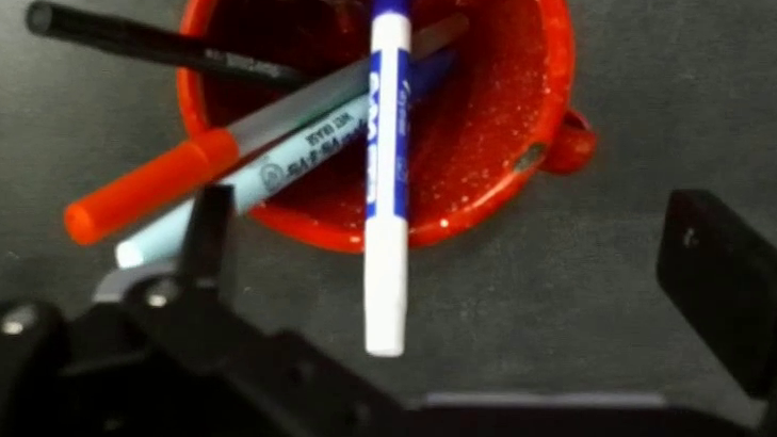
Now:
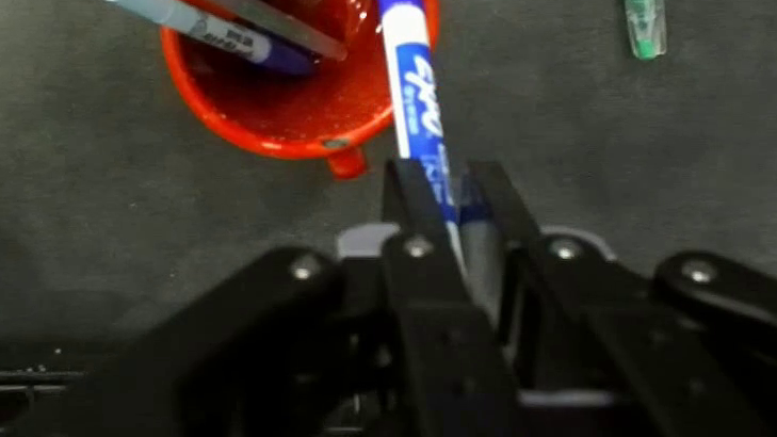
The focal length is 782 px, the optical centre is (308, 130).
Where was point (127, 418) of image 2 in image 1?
on the gripper
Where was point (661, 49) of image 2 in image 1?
out of view
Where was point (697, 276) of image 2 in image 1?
on the gripper
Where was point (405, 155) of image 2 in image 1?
moved
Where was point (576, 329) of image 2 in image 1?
on the gripper
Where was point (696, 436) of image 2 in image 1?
on the gripper
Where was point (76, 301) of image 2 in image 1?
hidden
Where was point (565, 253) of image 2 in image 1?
on the gripper
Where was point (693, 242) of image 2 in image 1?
out of view
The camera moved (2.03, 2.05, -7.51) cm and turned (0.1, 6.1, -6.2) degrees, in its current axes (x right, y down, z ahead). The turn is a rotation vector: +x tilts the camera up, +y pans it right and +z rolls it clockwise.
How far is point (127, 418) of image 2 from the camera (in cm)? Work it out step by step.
Match in image 1: it moves with the camera, so can't triangulate
Depth by eye ≈ 8.8 cm
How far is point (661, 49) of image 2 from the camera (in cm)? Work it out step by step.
Match in image 1: out of view, so can't triangulate
Depth by eye ≈ 34.7 cm
